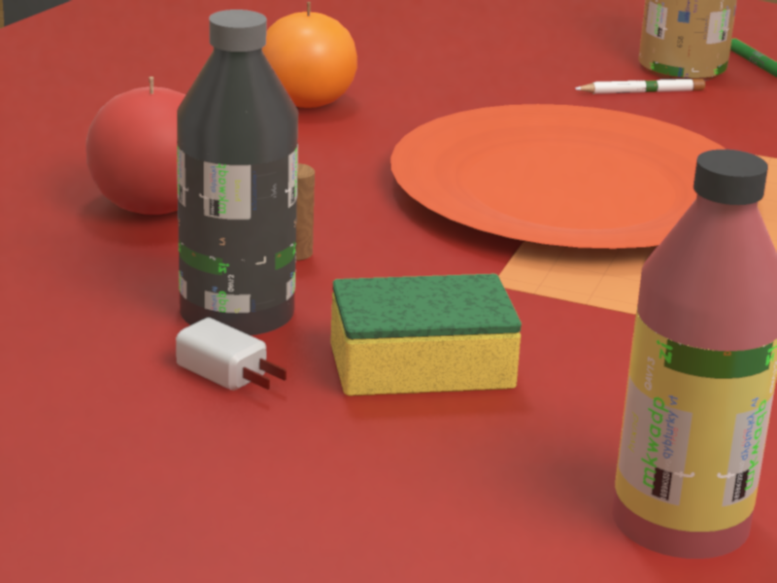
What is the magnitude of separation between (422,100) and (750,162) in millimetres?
584

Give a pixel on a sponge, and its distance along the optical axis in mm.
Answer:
[424,334], 874 mm

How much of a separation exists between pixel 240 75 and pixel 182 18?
1.852ft

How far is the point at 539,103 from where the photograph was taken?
1286 mm

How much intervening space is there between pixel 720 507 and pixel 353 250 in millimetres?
353

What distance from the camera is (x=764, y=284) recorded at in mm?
719

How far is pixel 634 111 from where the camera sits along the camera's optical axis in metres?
1.280

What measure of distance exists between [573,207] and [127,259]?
292mm

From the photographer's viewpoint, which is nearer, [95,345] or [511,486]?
[511,486]

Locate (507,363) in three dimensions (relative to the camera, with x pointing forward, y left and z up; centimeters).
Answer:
(89.0, -6.2, -3.8)

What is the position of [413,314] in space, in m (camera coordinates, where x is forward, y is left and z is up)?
(0.885, -0.013, -0.012)

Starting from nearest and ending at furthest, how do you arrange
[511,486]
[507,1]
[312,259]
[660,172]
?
[511,486] < [312,259] < [660,172] < [507,1]

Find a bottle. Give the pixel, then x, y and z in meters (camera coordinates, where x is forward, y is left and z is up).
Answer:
[701,370], at (0.727, -0.134, -0.034)

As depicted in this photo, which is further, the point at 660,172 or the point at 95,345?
the point at 660,172

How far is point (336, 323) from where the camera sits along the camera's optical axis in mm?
906

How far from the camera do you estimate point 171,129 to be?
1034mm

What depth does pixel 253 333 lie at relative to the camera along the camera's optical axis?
94.1cm

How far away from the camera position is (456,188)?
111.4cm

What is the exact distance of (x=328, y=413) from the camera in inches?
34.27
